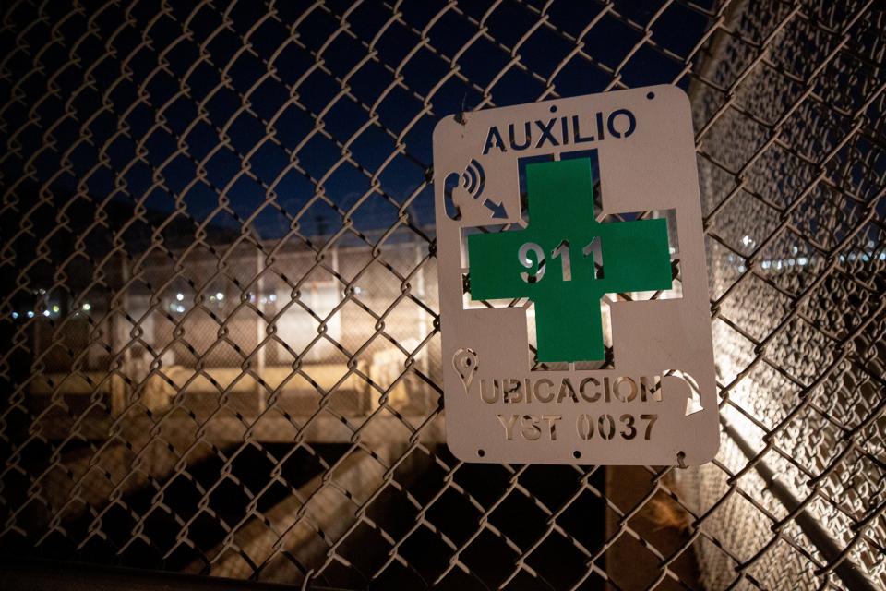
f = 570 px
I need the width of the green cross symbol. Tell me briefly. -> The green cross symbol: about 8.9 inches.
